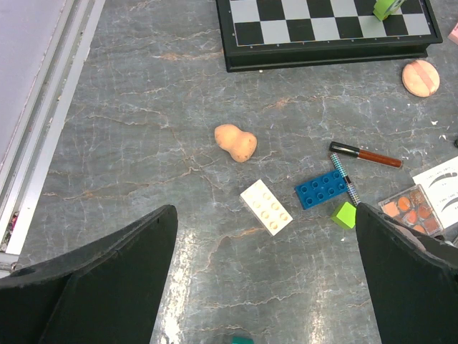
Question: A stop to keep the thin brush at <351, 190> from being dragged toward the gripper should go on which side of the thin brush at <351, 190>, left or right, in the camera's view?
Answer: left

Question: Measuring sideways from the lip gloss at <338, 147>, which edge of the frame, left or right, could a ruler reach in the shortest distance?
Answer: right

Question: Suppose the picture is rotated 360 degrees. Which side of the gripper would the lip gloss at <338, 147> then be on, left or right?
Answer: right

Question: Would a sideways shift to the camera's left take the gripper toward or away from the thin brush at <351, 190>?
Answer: away from

